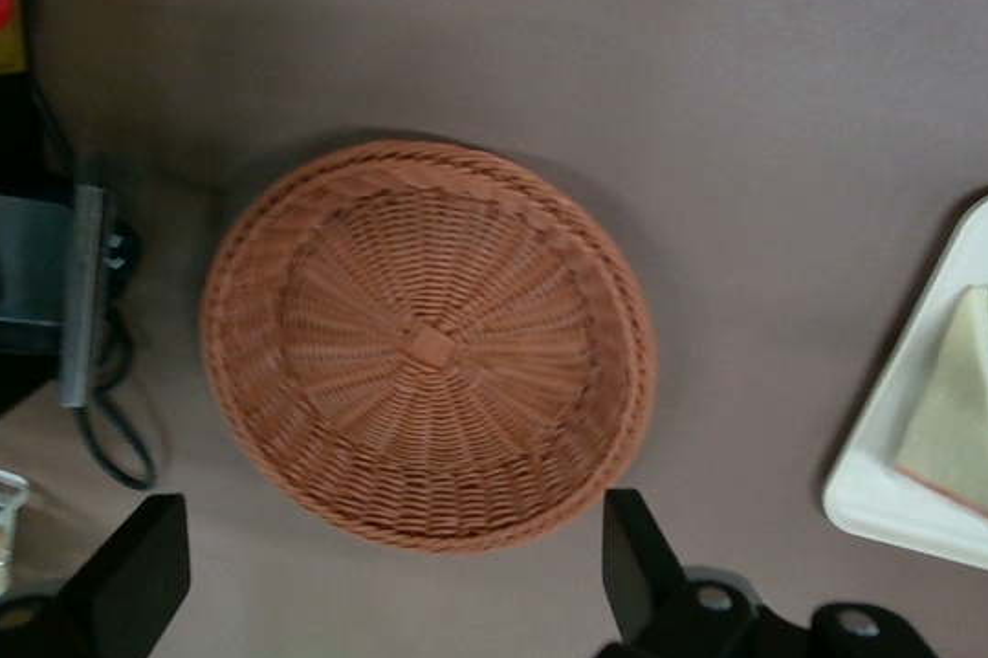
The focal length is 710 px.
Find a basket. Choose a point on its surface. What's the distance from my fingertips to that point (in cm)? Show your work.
Where the fingertips would meet: at (436, 492), depth ≈ 16.3 cm
Basket: at (429, 338), depth ≈ 48.6 cm
Ahead = object depth − fingertip depth = 48.6 − 16.3 = 32.3 cm
Right of the fingertips ≈ -2.8 cm
Down from the fingertips ≈ -0.2 cm
Straight-line distance = √(ahead² + right² + down²) = √(32.3² + (-2.8)² + (-0.2)²) = 32.4 cm
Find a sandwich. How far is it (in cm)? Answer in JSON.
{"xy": [987, 427], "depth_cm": 41.4}
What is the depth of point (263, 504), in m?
0.580
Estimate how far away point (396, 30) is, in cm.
43.3
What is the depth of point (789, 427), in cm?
50.0
